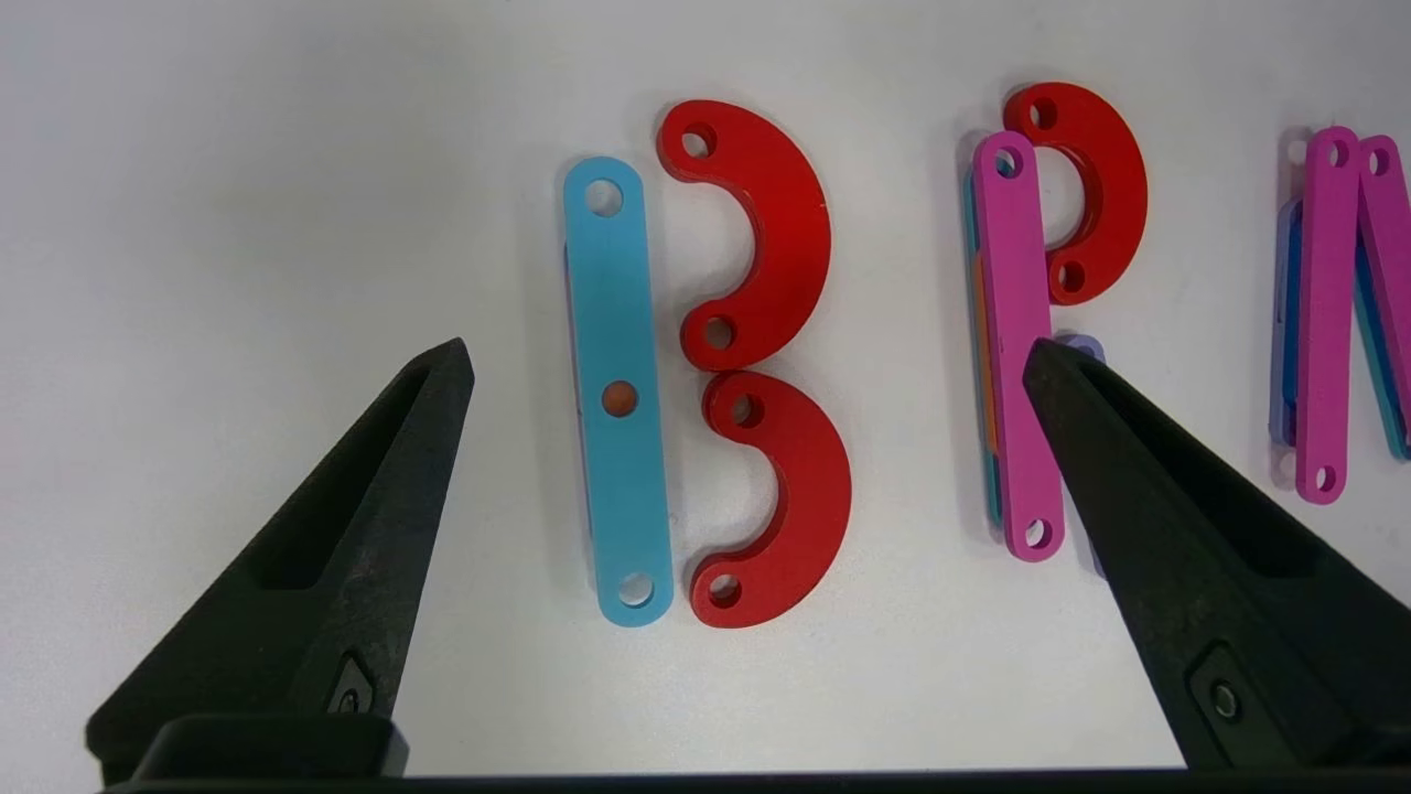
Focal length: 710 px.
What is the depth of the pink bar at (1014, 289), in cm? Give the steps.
Physical span ≈ 13.0 cm
Endpoints: (1003, 131), (1034, 560)
Apparent span = √((1034 − 1003)² + (560 − 131)²) = 430 px
Depth = focal length × physical span / apparent span = 710 × 13.0 / 430 = 21.5 cm
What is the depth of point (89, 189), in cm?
15.9
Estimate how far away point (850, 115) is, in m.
0.21
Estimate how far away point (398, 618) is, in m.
0.09
